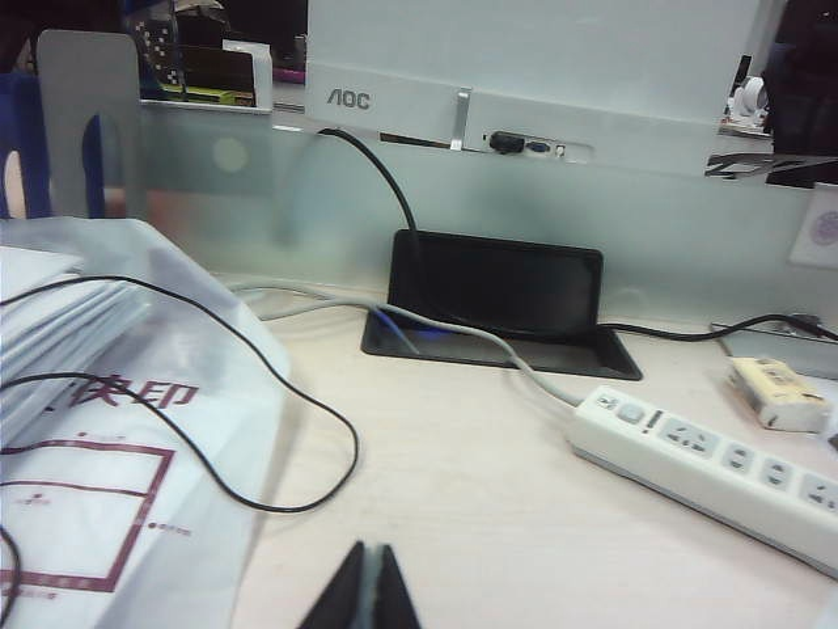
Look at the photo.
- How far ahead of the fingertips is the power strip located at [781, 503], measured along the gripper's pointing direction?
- 19.6 centimeters.
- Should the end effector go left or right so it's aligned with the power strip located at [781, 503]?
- Right.
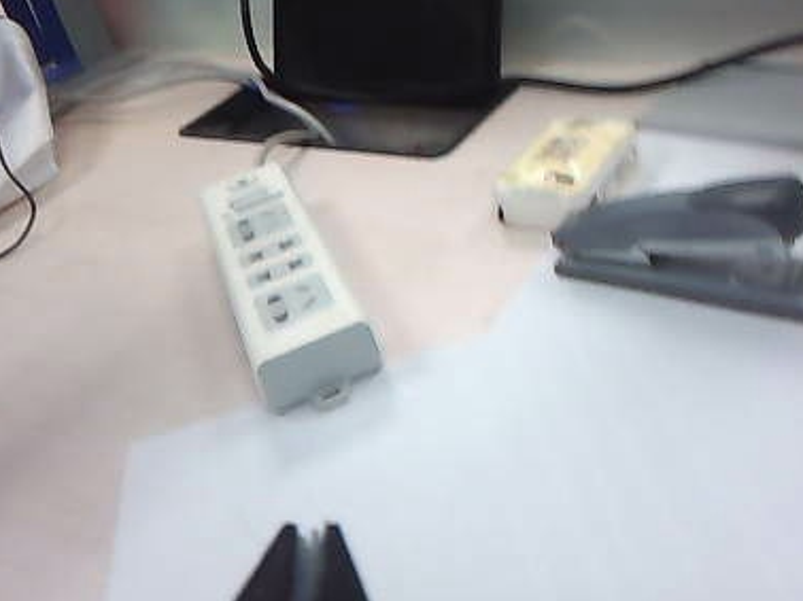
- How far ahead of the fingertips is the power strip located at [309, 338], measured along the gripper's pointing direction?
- 26.1 centimeters.
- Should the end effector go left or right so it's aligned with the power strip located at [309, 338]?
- Left.
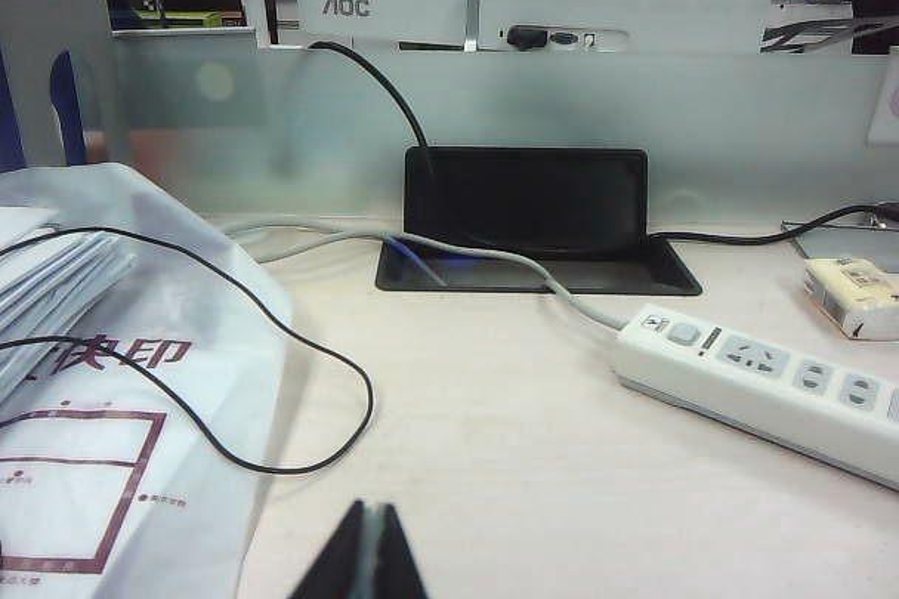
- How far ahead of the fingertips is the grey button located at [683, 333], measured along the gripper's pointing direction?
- 27.6 centimeters.
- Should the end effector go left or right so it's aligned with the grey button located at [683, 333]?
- Right.
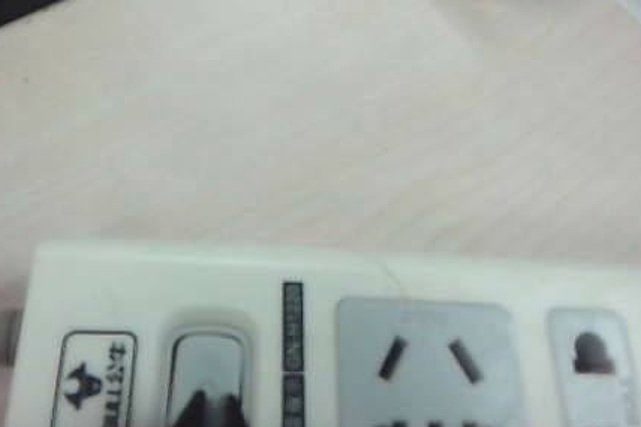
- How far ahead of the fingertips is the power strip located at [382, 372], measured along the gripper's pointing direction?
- 2.2 centimeters.
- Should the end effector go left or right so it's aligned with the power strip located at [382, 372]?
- Right.
